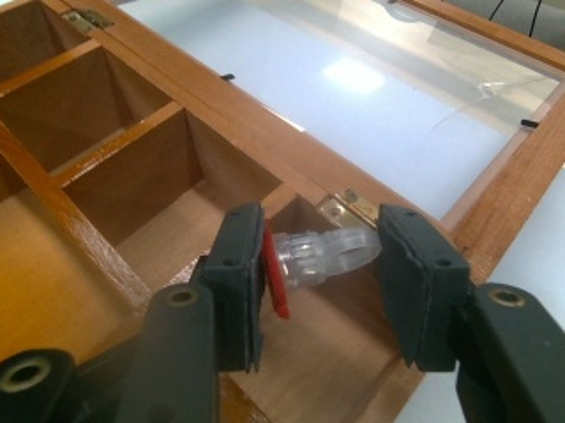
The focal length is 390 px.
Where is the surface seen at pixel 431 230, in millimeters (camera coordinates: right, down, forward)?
(33, 4, 85)

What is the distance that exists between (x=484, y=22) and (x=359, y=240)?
22.0 cm

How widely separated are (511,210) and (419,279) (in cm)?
8.8

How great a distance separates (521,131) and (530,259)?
0.059 m

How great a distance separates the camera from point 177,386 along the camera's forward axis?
0.158 feet

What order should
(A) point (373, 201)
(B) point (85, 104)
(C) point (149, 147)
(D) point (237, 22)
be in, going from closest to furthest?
(A) point (373, 201)
(C) point (149, 147)
(B) point (85, 104)
(D) point (237, 22)

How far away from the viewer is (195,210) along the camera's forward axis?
0.187 metres

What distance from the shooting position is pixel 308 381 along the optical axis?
143 mm

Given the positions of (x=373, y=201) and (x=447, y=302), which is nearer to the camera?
(x=447, y=302)

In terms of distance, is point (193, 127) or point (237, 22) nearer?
point (193, 127)

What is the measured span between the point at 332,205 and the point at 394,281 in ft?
0.160

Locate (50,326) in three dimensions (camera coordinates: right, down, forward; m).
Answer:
(-0.095, 0.047, 0.156)

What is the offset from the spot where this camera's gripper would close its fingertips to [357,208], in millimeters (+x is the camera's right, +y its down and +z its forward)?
(16, -7, 18)

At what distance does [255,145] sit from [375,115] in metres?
0.088

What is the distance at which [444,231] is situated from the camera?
0.424 ft

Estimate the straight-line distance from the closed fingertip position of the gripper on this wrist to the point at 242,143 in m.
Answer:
0.053

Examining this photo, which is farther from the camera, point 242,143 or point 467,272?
point 242,143

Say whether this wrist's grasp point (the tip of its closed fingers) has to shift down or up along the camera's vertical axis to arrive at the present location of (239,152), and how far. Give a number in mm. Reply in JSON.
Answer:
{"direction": "up", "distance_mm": 29}

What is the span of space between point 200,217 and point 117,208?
0.038 metres

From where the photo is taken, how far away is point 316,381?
14.3 cm

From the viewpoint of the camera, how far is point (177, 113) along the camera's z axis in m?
0.156

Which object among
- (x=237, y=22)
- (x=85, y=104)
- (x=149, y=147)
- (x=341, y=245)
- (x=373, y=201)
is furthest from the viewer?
(x=237, y=22)

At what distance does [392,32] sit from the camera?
237 mm

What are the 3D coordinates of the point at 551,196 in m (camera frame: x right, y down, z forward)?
(0.137, -0.008, 0.192)

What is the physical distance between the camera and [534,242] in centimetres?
17.8

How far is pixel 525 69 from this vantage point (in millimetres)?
212

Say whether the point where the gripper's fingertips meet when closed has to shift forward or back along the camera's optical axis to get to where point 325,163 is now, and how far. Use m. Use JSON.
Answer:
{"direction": "forward", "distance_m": 0.032}
